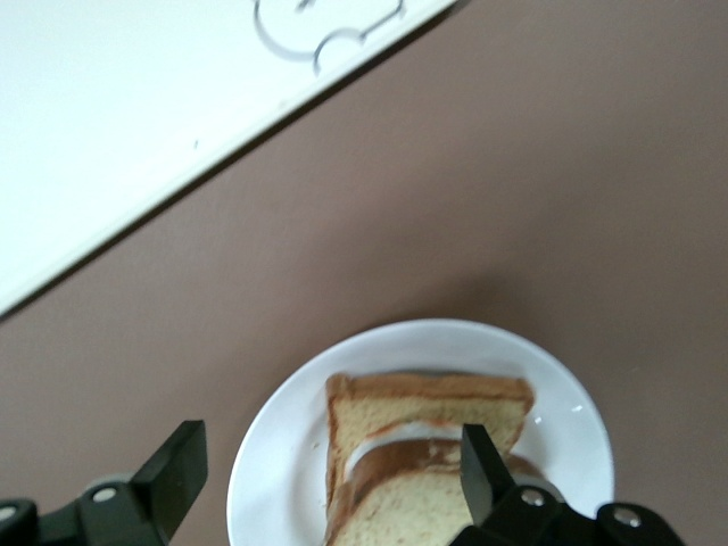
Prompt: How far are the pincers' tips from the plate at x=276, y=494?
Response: 4.7 in

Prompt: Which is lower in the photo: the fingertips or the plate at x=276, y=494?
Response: the plate at x=276, y=494

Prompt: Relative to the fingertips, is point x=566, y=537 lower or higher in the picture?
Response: lower

